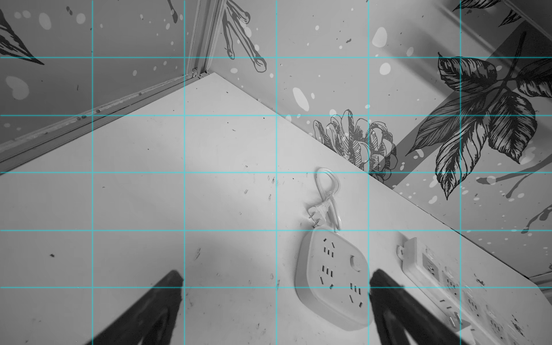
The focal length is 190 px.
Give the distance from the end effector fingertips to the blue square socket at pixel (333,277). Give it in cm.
17.5 cm
